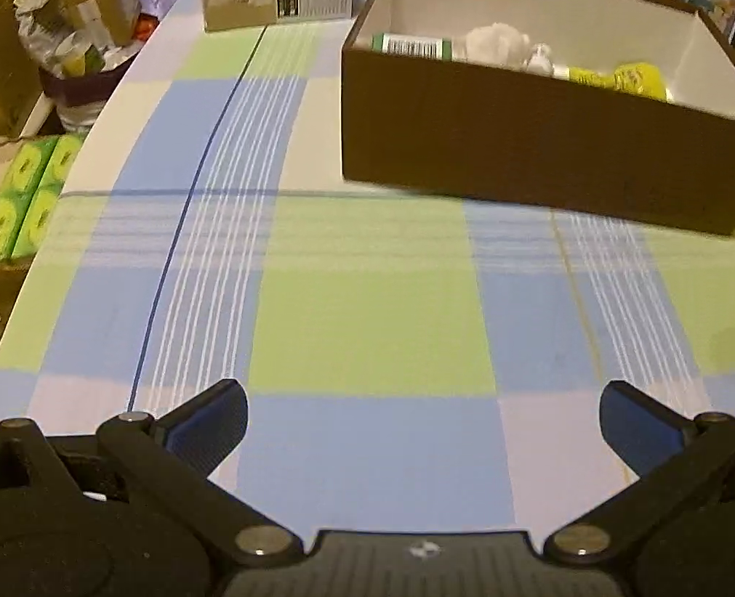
The camera is separated from the spot at column 9, row 66 by 913 millimetres.
The nearer to the camera, of the spot at column 466, row 513 and the spot at column 665, row 309, is the spot at column 466, row 513.
Of the spot at column 353, row 178 and the spot at column 133, row 568, the one nearer the lens is the spot at column 133, row 568.
Seen from the camera, the spot at column 282, row 507 lies at a depth of 270 millimetres.
From the lens, the spot at column 434, row 409 is about 306 millimetres away.
